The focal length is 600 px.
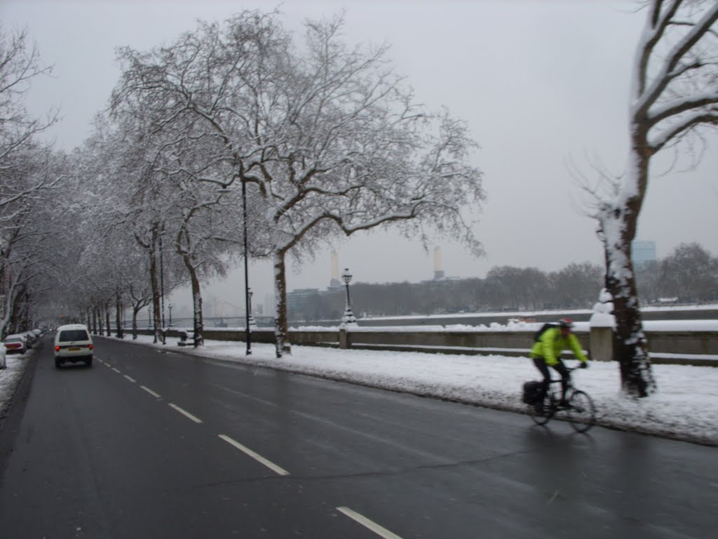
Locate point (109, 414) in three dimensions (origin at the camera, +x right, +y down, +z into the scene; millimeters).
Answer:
(-5206, 3015, 12477)

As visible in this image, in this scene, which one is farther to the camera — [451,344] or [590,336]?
[451,344]

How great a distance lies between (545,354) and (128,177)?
77.5ft

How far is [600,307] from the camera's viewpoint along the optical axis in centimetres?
1800

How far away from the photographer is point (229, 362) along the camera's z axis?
27.9m

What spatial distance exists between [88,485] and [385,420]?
549 cm

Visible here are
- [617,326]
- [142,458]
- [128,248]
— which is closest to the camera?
[142,458]

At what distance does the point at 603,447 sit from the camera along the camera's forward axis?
27.9 feet

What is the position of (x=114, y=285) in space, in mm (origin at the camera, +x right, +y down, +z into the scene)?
(-26996, 1743, 66188)

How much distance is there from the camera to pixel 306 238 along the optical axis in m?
32.8

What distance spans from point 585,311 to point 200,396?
3153 cm

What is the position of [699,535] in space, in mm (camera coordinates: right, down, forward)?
(2890, 2259, 5086)

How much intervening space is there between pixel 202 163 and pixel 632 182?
21.4 m

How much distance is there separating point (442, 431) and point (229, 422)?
3.99 meters

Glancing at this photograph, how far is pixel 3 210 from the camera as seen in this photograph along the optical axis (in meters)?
32.2

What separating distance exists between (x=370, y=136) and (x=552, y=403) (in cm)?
1832

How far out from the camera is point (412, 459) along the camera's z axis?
8.00 m

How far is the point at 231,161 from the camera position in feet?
89.8

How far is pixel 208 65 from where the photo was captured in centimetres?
2520

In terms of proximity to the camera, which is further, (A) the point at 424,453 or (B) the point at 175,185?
(B) the point at 175,185

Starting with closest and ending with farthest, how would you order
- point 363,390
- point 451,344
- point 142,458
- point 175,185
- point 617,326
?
point 142,458 < point 617,326 < point 363,390 < point 451,344 < point 175,185

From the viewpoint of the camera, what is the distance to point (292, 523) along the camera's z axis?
18.1ft
